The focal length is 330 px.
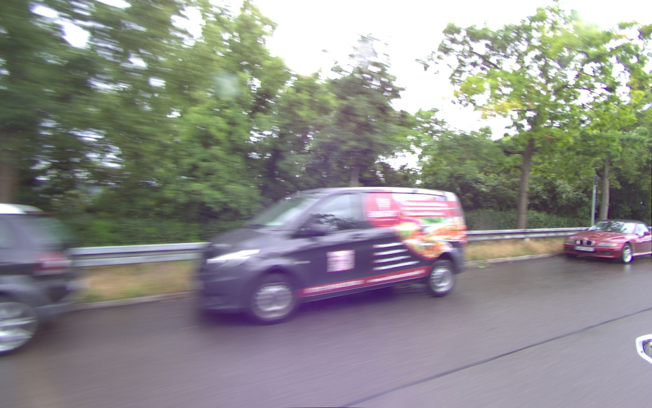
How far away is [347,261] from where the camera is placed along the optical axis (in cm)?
503

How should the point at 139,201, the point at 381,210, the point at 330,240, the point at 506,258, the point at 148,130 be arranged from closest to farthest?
1. the point at 330,240
2. the point at 381,210
3. the point at 148,130
4. the point at 139,201
5. the point at 506,258

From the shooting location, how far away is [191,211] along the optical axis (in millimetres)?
9954

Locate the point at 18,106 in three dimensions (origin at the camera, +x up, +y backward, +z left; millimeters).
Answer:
(1485, -5166, 4787)

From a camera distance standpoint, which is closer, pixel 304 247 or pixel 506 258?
pixel 304 247

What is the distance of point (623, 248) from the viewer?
10384 mm

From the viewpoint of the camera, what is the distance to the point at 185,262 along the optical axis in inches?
242

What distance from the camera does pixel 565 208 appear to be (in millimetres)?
22282

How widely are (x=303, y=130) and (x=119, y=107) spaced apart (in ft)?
20.2

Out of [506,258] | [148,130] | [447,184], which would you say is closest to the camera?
[148,130]

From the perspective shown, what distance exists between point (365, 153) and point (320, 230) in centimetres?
426

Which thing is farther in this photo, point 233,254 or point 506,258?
point 506,258

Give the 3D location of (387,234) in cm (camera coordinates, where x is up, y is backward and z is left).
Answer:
(-43, -546, -96)

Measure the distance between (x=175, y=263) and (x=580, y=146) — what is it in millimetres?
15131

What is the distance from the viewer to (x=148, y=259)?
5938mm

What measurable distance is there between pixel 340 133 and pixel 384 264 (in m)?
4.08

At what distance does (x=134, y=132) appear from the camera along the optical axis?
21.9 feet

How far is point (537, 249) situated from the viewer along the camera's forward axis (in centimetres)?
1140

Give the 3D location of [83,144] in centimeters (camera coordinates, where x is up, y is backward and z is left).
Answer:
(153, -856, 627)

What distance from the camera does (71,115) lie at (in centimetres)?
647

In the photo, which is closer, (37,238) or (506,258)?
(37,238)

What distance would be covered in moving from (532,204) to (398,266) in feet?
69.8

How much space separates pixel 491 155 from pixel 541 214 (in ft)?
36.4
